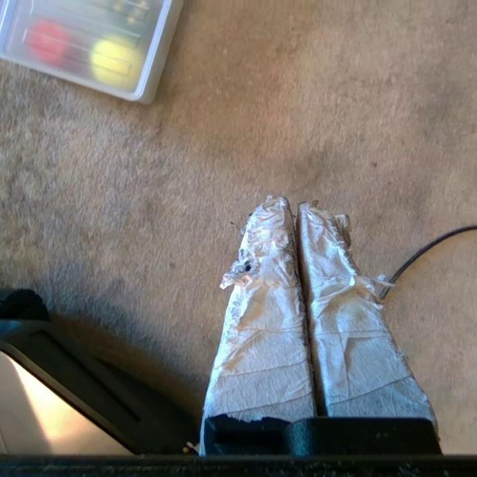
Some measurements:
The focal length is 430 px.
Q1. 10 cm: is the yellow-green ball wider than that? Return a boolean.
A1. false

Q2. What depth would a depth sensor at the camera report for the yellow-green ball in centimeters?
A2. Depth: 49.8 cm.

